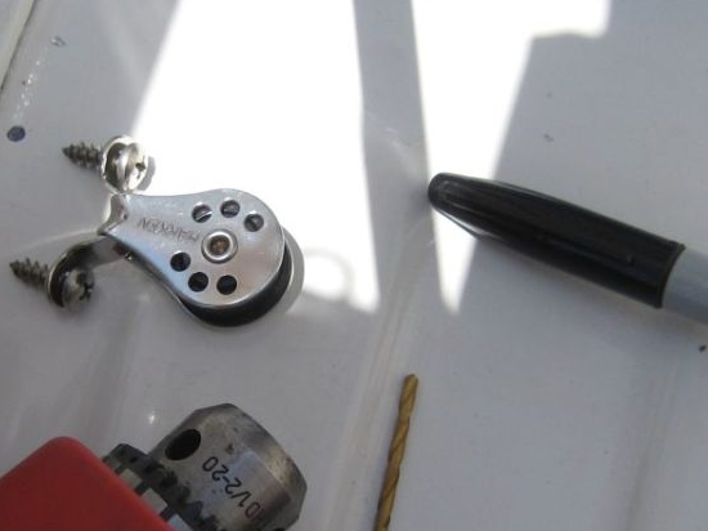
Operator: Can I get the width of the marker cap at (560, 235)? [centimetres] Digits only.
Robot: 1.3
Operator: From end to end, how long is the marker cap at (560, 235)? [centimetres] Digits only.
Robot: 5.6
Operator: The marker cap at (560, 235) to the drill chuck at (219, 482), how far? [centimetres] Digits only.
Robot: 9.9
